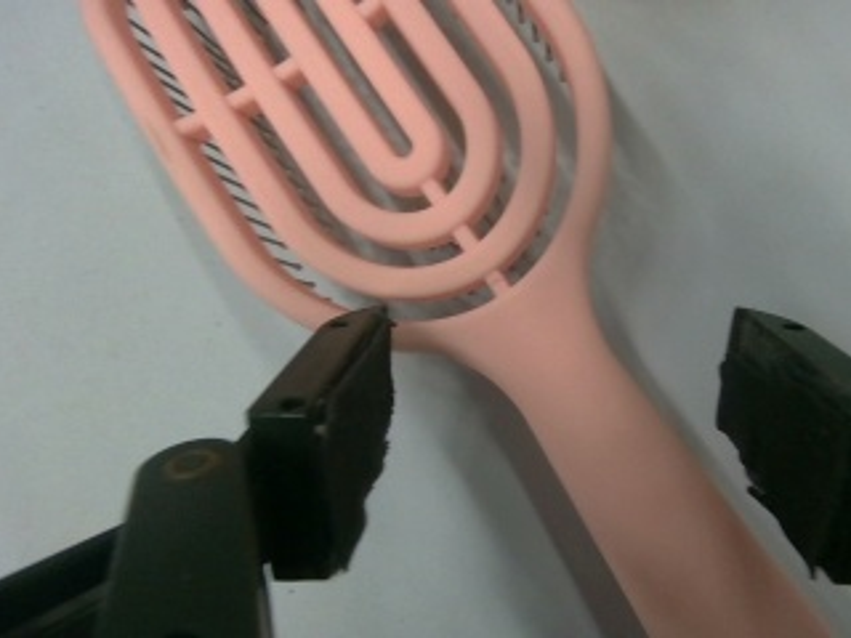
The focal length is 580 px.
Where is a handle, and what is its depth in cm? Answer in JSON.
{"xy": [706, 586], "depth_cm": 9.3}
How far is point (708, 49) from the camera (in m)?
0.133
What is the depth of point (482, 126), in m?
0.087
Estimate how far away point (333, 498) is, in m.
0.066
